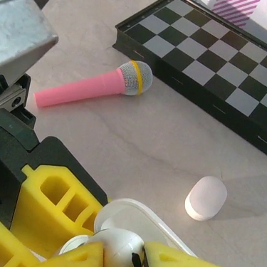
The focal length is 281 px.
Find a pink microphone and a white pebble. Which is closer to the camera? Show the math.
Pink microphone: at (93, 87), depth ≈ 40.8 cm
White pebble: at (206, 198), depth ≈ 34.3 cm
Comparison: 34.3 < 40.8
Answer: white pebble
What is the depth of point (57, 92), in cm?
40.1
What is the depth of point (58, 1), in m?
0.547
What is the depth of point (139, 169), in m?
0.380
